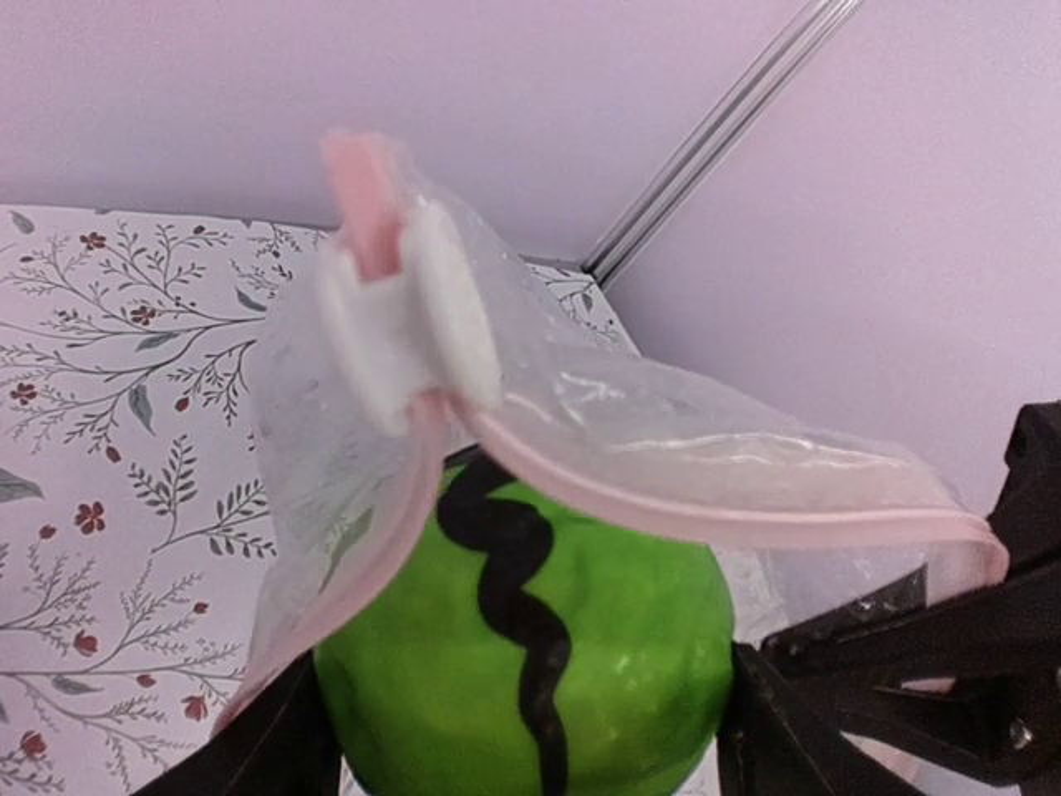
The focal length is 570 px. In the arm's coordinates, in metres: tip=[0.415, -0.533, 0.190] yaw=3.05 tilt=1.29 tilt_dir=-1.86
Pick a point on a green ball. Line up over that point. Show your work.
Green ball: at (418, 679)
Spot straight below the gripper: (527, 677)
Offset right in the image ≈ -0.028 m
Offset up in the image ≈ -0.009 m
Image right, in the arm's axes = (cos(yaw), sin(yaw)) = (cos(3.05), sin(3.05)) = (-0.996, 0.091)
Image up, in the arm's axes = (-sin(yaw), cos(yaw)) = (-0.091, -0.996)
Move = offset right * image right + offset up * image up = -0.028 * (-0.996, 0.091) + (-0.009) * (-0.091, -0.996) = (0.029, 0.006) m
Target = tip + move = (0.415, -0.533) + (0.029, 0.006) = (0.444, -0.527) m
Distance to move = sqrt(0.029^2 + 0.006^2) = 0.030 m
Lined up to begin with (within 0.02 m)? 0.030 >= 0.02, so no
